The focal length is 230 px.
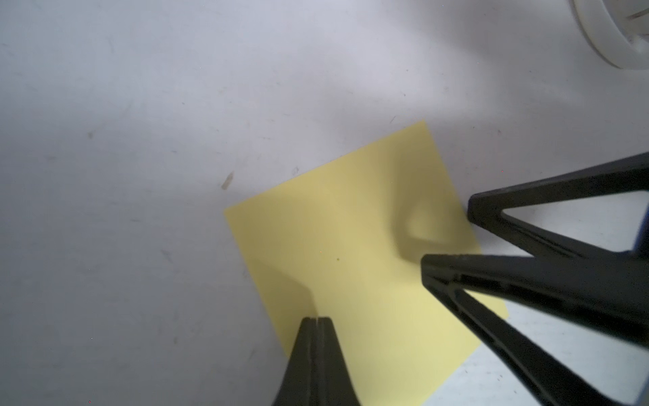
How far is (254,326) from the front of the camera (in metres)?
0.094

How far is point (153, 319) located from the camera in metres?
0.084

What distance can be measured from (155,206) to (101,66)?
0.181 feet

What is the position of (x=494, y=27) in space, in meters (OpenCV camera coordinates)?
(0.121, -0.111, 0.158)

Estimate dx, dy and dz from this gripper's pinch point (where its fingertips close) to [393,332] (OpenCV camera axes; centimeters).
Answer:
(3.6, 1.1, 1.6)

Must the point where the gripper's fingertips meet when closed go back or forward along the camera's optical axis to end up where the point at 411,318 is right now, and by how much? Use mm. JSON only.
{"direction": "forward", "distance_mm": 19}

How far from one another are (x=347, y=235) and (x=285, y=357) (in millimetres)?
56

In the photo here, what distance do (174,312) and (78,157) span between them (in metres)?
0.064

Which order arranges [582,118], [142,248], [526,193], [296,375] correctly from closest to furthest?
[296,375] < [142,248] < [526,193] < [582,118]

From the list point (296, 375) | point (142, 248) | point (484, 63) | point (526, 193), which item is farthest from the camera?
point (484, 63)

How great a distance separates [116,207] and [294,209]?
0.067 metres

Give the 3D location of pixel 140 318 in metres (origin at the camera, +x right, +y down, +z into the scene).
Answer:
(-0.066, 0.041, 0.083)

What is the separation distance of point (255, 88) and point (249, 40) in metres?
0.022

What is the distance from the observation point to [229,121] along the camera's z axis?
9.9cm

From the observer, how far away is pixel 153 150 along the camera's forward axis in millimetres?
90

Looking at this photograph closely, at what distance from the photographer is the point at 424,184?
123 millimetres

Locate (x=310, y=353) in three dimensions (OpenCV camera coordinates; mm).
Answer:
(-3, 46, 73)

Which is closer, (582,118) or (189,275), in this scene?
(189,275)

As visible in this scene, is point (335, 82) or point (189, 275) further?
point (335, 82)

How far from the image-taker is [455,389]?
11.6 centimetres

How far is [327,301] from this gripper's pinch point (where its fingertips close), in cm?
1.1

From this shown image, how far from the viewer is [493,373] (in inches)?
4.88

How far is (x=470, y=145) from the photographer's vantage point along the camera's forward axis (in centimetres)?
13.5

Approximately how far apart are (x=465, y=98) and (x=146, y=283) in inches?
7.25

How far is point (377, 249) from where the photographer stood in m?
0.113

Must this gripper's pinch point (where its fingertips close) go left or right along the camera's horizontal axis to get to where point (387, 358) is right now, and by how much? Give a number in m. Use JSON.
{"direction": "right", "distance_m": 0.032}
